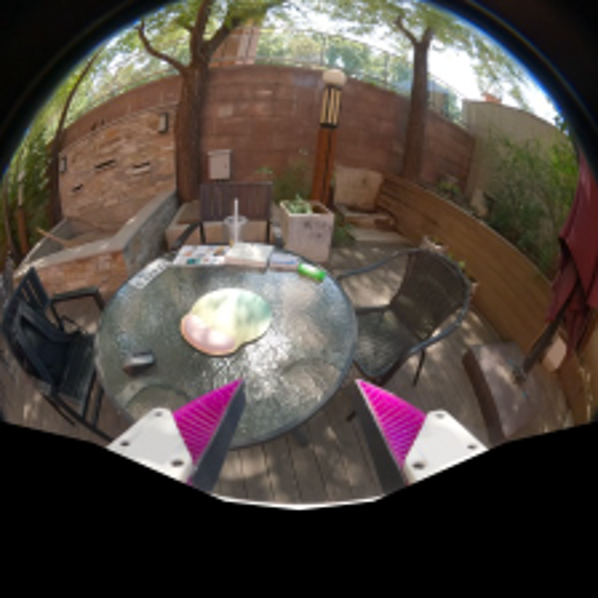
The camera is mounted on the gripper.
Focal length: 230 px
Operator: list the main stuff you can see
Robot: I see a patio table with a cup, papers, a pastel mat and a small dark object on it, plus chairs, a lamp post, planters, trees, walls and a folded red umbrella.
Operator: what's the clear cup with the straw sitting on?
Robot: The cup is on the round glass table, near its far edge.
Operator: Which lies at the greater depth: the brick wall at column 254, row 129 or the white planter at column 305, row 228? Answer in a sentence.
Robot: Between the brick wall at column 254, row 129 and the white planter at column 305, row 228, the one lying at greater depth is the brick wall.
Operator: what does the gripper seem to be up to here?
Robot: The open gripper is facing a patio table with items on it, perhaps about to pick something up, but the exact task isn't clear.
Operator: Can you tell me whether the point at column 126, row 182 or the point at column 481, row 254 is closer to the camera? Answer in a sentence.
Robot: Of the point at column 126, row 182 and the point at column 481, row 254, the shallower in depth is the point at column 481, row 254.
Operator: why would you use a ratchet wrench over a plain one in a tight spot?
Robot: A ratchet lets you keep turning the fastener with short back-and-forth swings without taking the tool off it.
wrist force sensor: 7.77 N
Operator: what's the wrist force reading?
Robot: The wrist force sensor reads 7.77 N.
